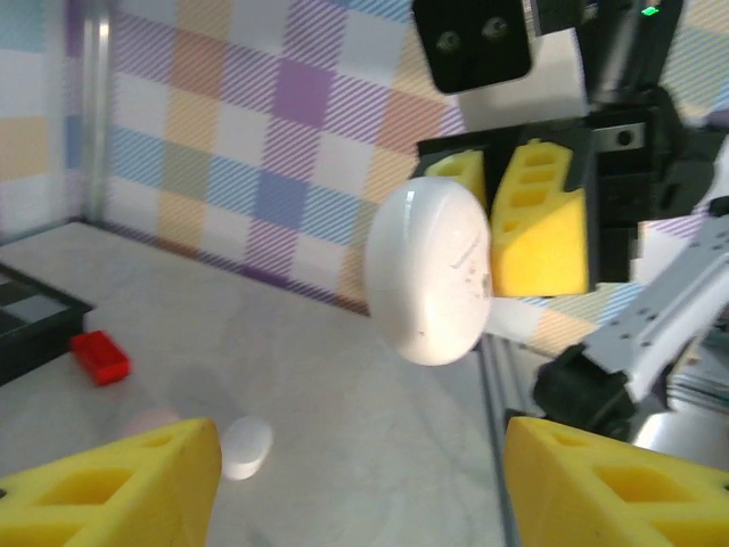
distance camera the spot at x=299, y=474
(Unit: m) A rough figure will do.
0.41 m
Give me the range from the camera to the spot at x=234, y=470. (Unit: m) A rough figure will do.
0.38 m
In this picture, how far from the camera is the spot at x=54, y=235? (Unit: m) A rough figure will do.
0.69 m
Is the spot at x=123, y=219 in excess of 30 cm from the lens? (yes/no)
yes
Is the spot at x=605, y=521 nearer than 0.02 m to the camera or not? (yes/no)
no
